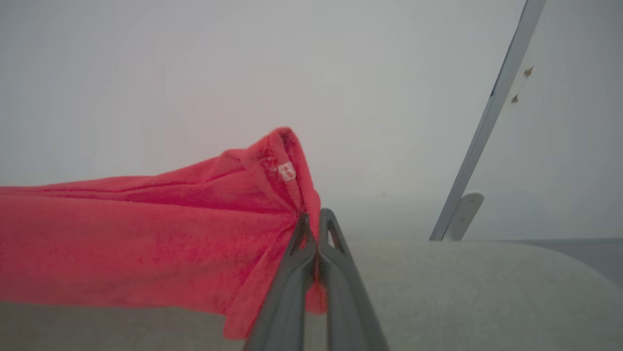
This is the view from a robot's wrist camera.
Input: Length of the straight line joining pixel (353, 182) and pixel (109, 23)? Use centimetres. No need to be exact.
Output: 33 centimetres
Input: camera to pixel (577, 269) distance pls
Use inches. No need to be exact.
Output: 9 inches
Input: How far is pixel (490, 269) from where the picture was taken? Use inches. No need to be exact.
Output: 9 inches
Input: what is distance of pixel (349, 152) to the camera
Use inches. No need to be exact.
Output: 13 inches
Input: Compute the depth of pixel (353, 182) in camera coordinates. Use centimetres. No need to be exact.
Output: 36 centimetres
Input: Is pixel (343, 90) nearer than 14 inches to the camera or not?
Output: yes
